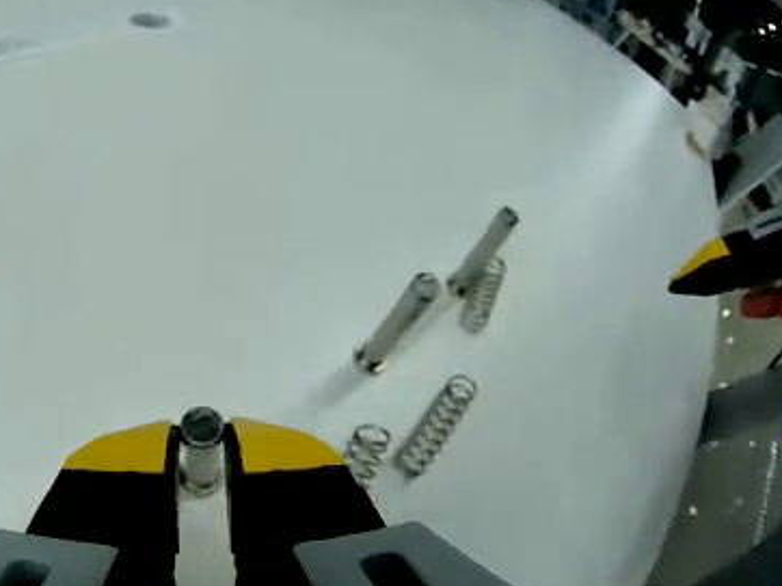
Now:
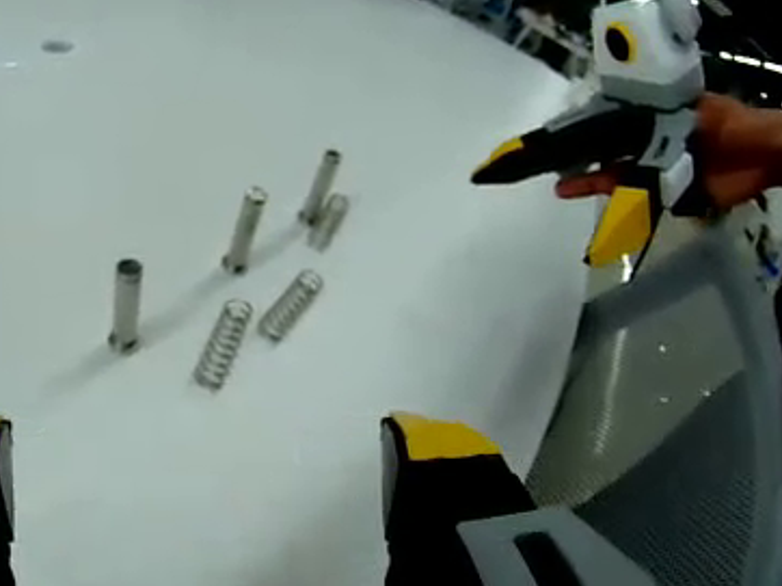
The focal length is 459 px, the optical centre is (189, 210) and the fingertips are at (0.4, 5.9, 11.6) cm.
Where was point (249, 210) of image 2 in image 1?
[412, 306]
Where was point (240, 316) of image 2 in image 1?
[375, 446]
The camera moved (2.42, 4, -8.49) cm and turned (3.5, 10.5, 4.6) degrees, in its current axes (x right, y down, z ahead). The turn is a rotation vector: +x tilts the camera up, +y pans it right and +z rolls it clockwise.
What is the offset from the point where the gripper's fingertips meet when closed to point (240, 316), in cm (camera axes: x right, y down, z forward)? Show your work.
Same point in image 1: (375, 446)
Lens distortion: too large to triangulate
Estimated depth: about 24.4 cm
Right of the camera: about 2.8 cm
Down from the camera: about 5.8 cm
From the fingertips = (right, down, depth) - fingertips = (2.8, 5.8, 24.4) - (0.4, 5.9, 11.6) = (2.4, -0.1, 12.8) cm
Is that point where the fingertips would close? no
